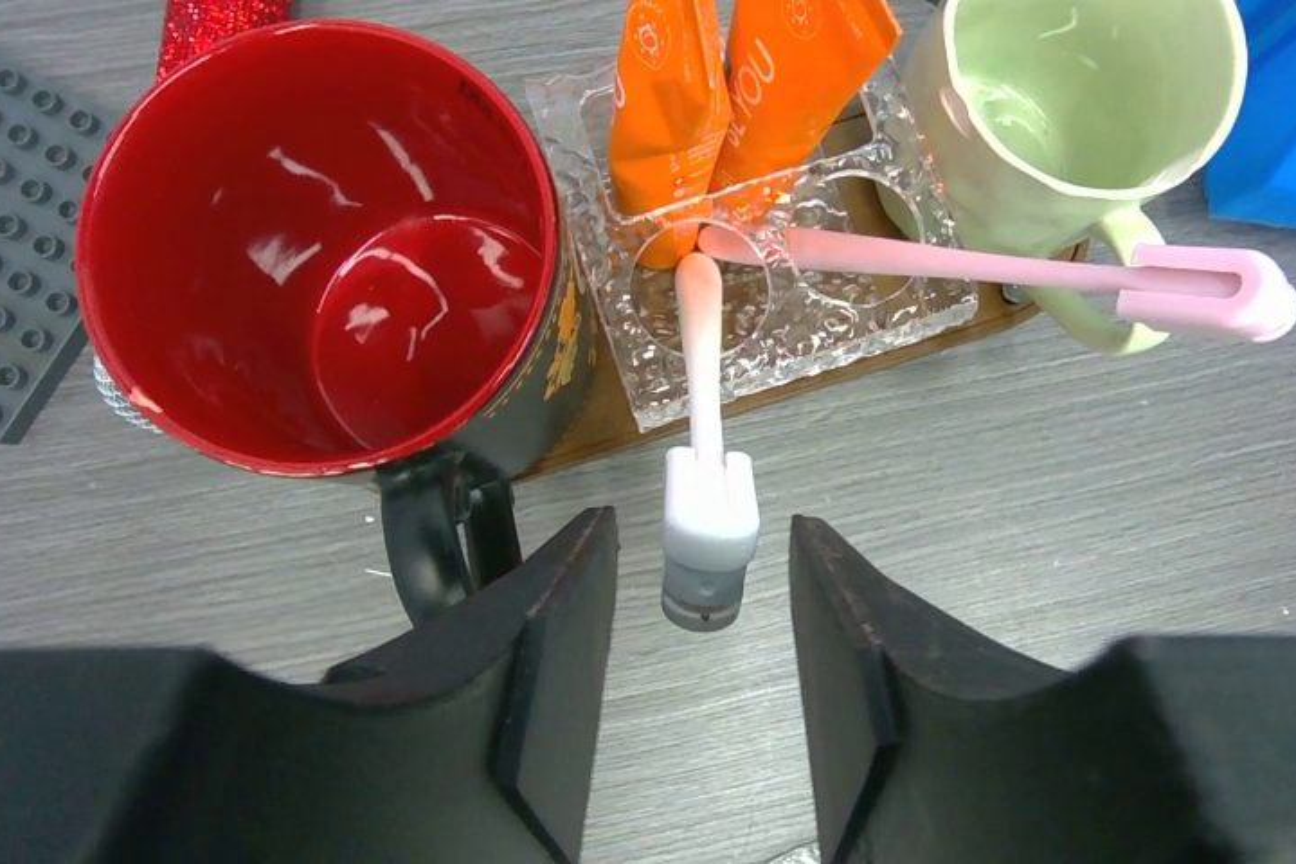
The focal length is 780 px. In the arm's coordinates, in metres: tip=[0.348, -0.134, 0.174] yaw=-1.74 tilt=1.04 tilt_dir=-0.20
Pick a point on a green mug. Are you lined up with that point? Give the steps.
Green mug: pixel (1075, 94)
Where the gripper would land, going straight down: (696, 529)
Offset right in the picture ≈ 0.136 m
Offset up in the picture ≈ 0.155 m
Picture right, in the arm's axes = (cos(yaw), sin(yaw)) = (cos(-1.74), sin(-1.74)) = (-0.168, -0.986)
Picture up, in the arm's axes = (-sin(yaw), cos(yaw)) = (0.986, -0.168)
Move = offset right * picture right + offset up * picture up = 0.136 * (-0.168, -0.986) + 0.155 * (0.986, -0.168) = (0.130, -0.160) m
Target = tip + move = (0.348, -0.134) + (0.130, -0.160) = (0.478, -0.294) m
Distance to move = sqrt(0.130^2 + (-0.160)^2) = 0.206 m
Lined up (within 0.02 m)? 0.206 >= 0.02, so no
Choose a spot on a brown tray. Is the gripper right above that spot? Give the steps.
Brown tray: pixel (603, 432)
Where the gripper would land, going straight down: (696, 529)
Offset right in the picture ≈ -0.027 m
Offset up in the picture ≈ 0.040 m
Picture right, in the arm's axes = (cos(yaw), sin(yaw)) = (cos(-1.74), sin(-1.74)) = (-0.168, -0.986)
Picture up, in the arm's axes = (-sin(yaw), cos(yaw)) = (0.986, -0.168)
Move = offset right * picture right + offset up * picture up = -0.027 * (-0.168, -0.986) + 0.040 * (0.986, -0.168) = (0.044, 0.020) m
Target = tip + move = (0.348, -0.134) + (0.044, 0.020) = (0.392, -0.114) m
Distance to move = sqrt(0.044^2 + 0.020^2) = 0.048 m
Lined up (within 0.02 m)? 0.048 >= 0.02, so no
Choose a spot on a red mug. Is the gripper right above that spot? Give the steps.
Red mug: pixel (339, 319)
Where the gripper would land, going straight down: (696, 529)
Offset right in the picture ≈ -0.116 m
Offset up in the picture ≈ 0.074 m
Picture right, in the arm's axes = (cos(yaw), sin(yaw)) = (cos(-1.74), sin(-1.74)) = (-0.168, -0.986)
Picture up, in the arm's axes = (-sin(yaw), cos(yaw)) = (0.986, -0.168)
Move = offset right * picture right + offset up * picture up = -0.116 * (-0.168, -0.986) + 0.074 * (0.986, -0.168) = (0.092, 0.102) m
Target = tip + move = (0.348, -0.134) + (0.092, 0.102) = (0.440, -0.032) m
Distance to move = sqrt(0.092^2 + 0.102^2) = 0.137 m
Lined up (within 0.02 m)? 0.137 >= 0.02, so no
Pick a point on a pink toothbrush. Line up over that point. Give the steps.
Pink toothbrush: pixel (1197, 288)
Where the gripper would land, going straight down: (696, 529)
Offset right in the picture ≈ 0.096 m
Offset up in the picture ≈ 0.046 m
Picture right, in the arm's axes = (cos(yaw), sin(yaw)) = (cos(-1.74), sin(-1.74)) = (-0.168, -0.986)
Picture up, in the arm's axes = (-sin(yaw), cos(yaw)) = (0.986, -0.168)
Move = offset right * picture right + offset up * picture up = 0.096 * (-0.168, -0.986) + 0.046 * (0.986, -0.168) = (0.029, -0.102) m
Target = tip + move = (0.348, -0.134) + (0.029, -0.102) = (0.377, -0.236) m
Distance to move = sqrt(0.029^2 + (-0.102)^2) = 0.106 m
Already lined up (within 0.02 m)? 0.106 >= 0.02, so no
